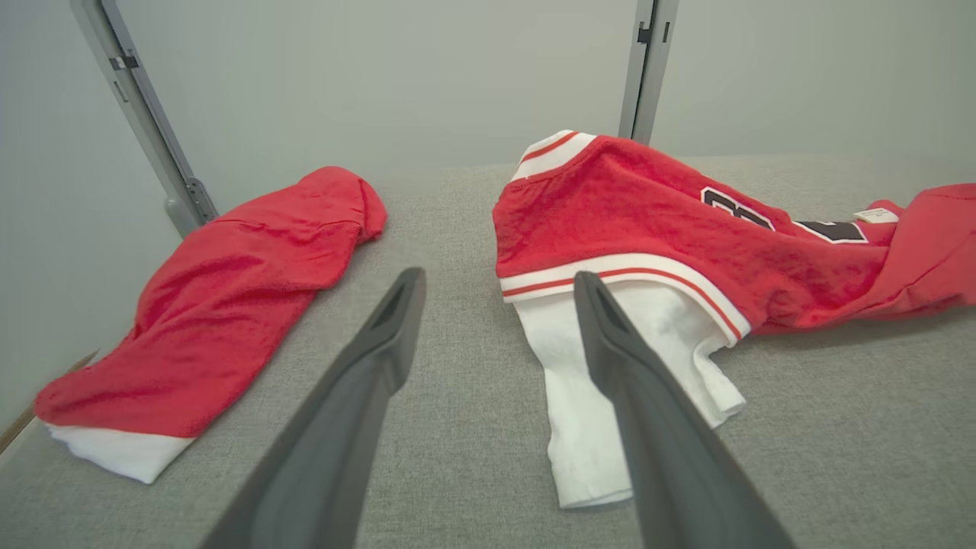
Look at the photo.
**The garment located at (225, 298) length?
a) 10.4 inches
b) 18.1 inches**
a) 10.4 inches

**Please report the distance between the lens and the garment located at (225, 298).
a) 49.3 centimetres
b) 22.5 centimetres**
b) 22.5 centimetres

